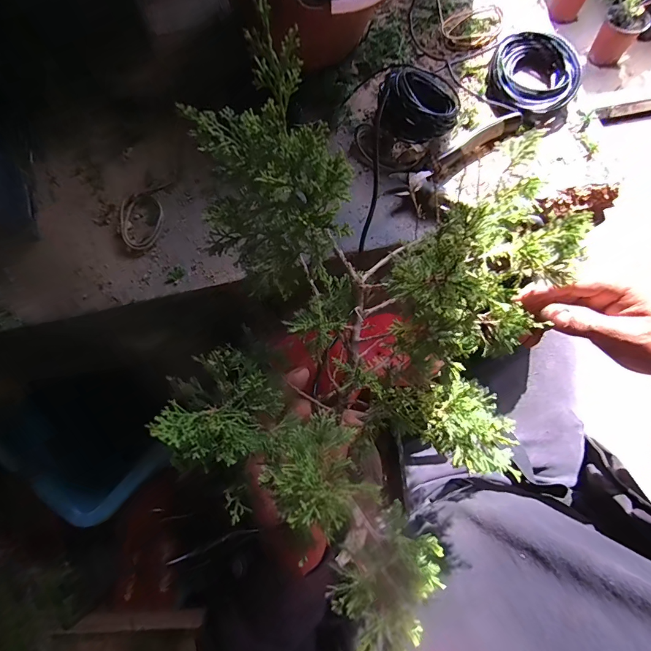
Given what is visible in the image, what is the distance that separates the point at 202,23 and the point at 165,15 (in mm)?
55

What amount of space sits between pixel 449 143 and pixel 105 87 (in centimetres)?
37.8

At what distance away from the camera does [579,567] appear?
0.765ft

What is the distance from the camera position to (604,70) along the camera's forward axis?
1.140m

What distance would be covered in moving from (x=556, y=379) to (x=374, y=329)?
358 millimetres

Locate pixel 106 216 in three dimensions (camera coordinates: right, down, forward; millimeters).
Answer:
(-232, -116, 383)

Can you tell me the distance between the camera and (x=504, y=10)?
0.426 m

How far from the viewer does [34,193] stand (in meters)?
0.394

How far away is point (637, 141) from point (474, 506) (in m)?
1.271

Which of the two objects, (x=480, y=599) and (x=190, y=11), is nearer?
(x=480, y=599)

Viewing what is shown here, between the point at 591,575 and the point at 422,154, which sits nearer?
the point at 591,575

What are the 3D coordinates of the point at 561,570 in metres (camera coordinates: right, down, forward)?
(0.159, 0.165, 0.243)

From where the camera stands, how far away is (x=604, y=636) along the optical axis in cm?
19.7

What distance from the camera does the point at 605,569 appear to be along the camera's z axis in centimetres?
22.1

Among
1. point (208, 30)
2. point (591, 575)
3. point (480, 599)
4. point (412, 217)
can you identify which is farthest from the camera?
point (208, 30)

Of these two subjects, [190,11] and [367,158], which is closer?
[367,158]

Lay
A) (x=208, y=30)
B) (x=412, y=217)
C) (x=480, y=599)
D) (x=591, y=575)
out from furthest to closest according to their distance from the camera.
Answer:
(x=208, y=30) → (x=412, y=217) → (x=480, y=599) → (x=591, y=575)

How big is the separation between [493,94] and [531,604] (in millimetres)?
465

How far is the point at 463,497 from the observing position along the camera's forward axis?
35.9cm

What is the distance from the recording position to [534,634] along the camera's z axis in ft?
0.713

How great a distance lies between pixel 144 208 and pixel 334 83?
0.247 meters

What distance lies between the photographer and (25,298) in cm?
36.2

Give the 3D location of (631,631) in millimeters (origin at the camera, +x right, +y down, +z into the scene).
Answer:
(163, 163, 193)
